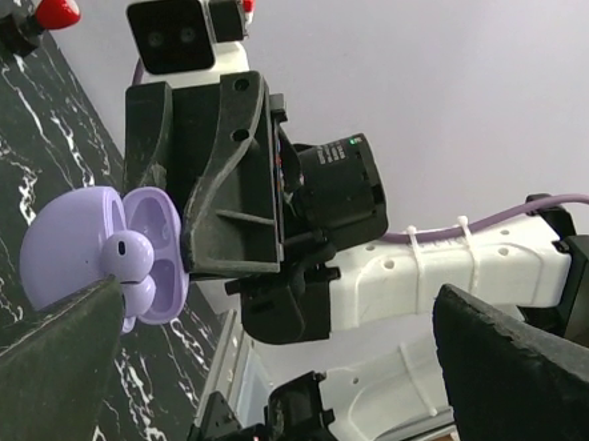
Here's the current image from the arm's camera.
[request] Could you estimate how far the lilac earbud at column 125, row 251 is from the camera in cm? Tell me briefly.
[reply] Around 15.6 cm.
[request] is it lined up with the lilac earbud at column 125, row 251 within 3 cm or not
Write 1 for yes and 0 for no.
[reply] 0
